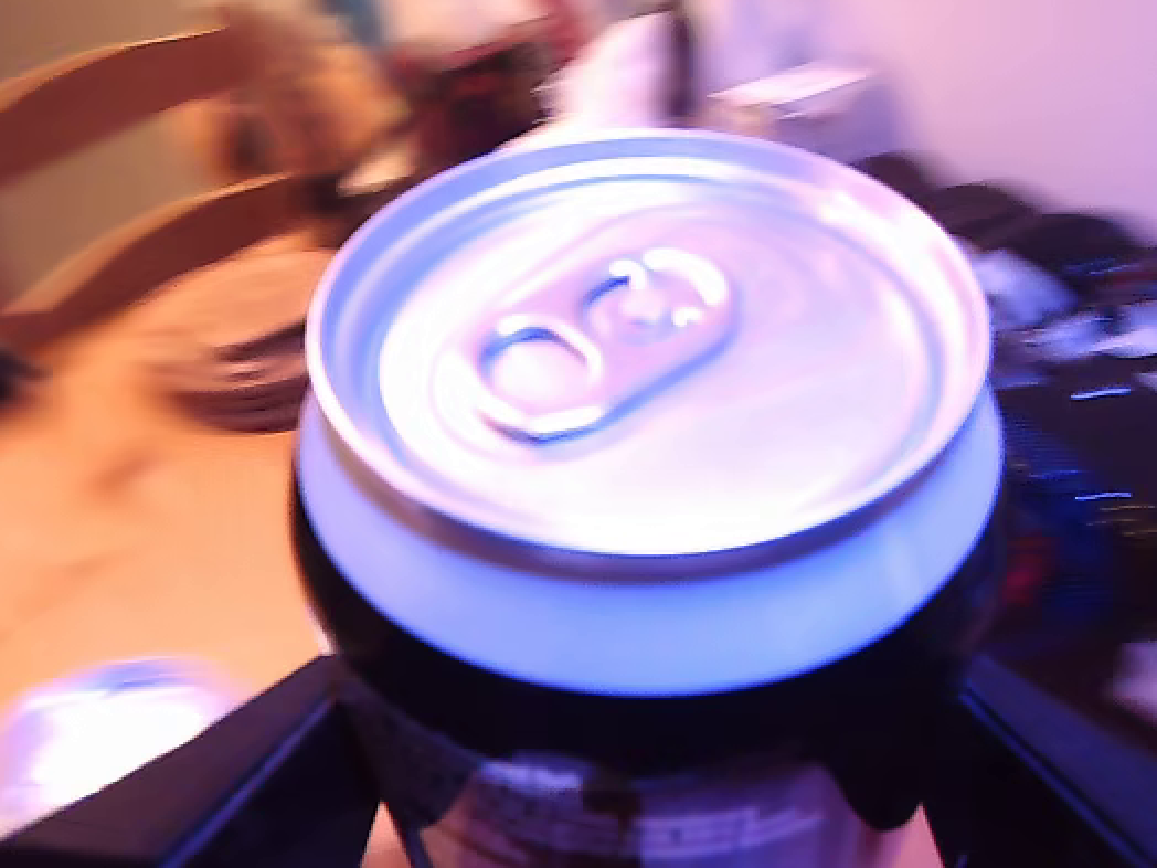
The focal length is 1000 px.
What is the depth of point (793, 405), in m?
0.083
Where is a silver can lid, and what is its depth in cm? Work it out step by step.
Position in the image: (630, 343)
Opposite edges: (308, 343), (988, 343)
Span in the image = 988 - 308 = 680 px
Physical span: about 5.8 cm
Distance = focal length * physical span / span in the image = 1000 * 5.8 / 680 = 8.5 cm
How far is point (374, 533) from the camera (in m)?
0.079
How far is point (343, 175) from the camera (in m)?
0.831
